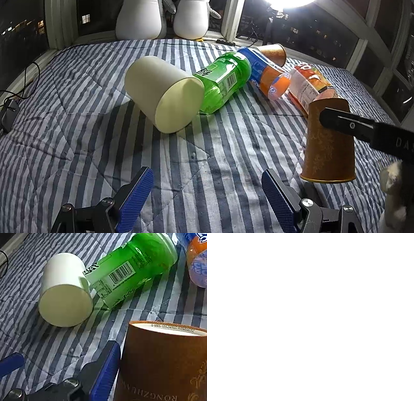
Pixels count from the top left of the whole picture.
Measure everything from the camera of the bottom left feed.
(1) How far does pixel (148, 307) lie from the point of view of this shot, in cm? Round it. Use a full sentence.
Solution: Seen from the camera, pixel (148, 307) lies at a depth of 25 centimeters.
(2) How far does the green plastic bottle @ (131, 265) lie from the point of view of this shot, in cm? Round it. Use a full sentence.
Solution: Seen from the camera, the green plastic bottle @ (131, 265) lies at a depth of 24 centimeters.
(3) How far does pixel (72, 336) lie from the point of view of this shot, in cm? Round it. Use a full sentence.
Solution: Seen from the camera, pixel (72, 336) lies at a depth of 28 centimeters.
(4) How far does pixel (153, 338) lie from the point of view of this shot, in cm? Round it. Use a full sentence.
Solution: Seen from the camera, pixel (153, 338) lies at a depth of 10 centimeters.
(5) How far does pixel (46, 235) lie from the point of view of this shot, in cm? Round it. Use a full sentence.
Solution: Seen from the camera, pixel (46, 235) lies at a depth of 57 centimeters.
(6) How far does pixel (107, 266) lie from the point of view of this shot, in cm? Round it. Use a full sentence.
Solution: Seen from the camera, pixel (107, 266) lies at a depth of 24 centimeters.
